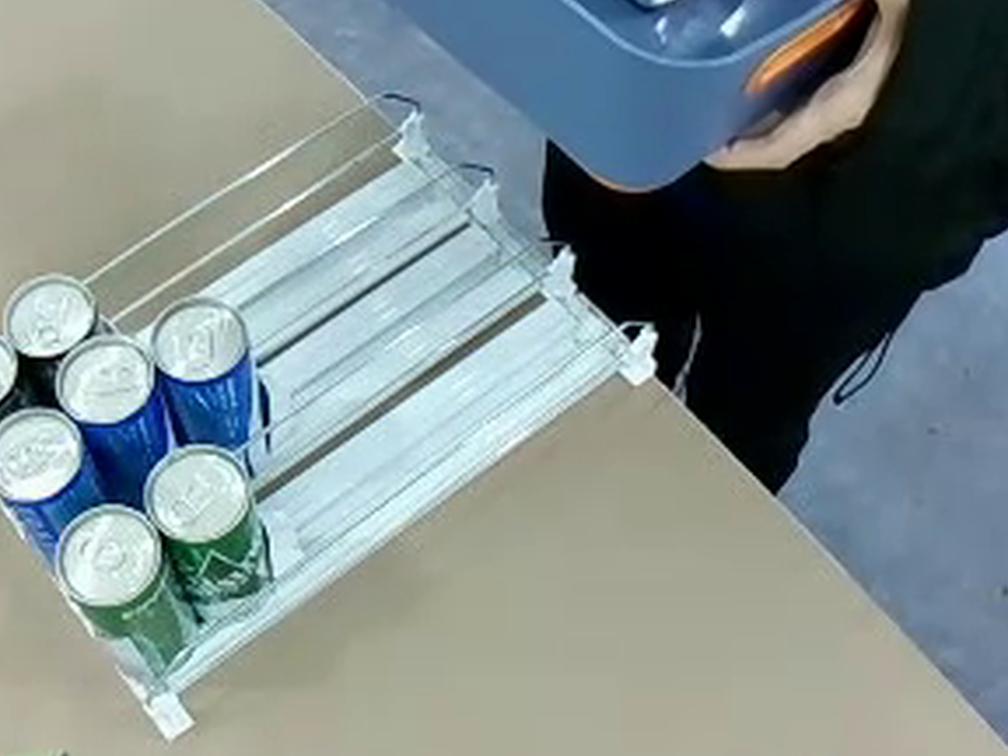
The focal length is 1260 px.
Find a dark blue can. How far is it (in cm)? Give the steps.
Pixel: (103, 386)
Edge pixels: (84, 438), (162, 399)
Size in the image = √((162 − 84)² + (438 − 399)²) = 87 px
Physical size ≈ 4.5 cm
Distance from the camera = focal length × physical size / size in the image = 1260 × 4.5 / 87 = 65.2 cm
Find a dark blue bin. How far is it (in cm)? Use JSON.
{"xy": [631, 89], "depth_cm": 49.9}
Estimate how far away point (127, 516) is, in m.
0.60
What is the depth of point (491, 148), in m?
1.99
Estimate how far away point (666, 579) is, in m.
0.73
